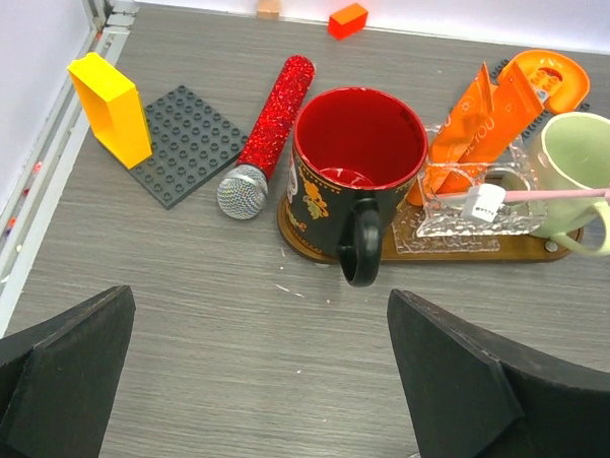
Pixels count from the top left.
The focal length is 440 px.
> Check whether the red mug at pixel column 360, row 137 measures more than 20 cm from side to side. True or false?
false
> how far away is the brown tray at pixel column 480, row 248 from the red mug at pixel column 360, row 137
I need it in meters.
~0.157 m
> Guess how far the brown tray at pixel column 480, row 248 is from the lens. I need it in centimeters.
~41.9 cm
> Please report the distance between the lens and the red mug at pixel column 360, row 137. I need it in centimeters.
~39.9 cm
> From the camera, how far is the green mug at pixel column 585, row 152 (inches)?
~16.0 in
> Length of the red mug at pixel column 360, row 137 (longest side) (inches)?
~5.7 in
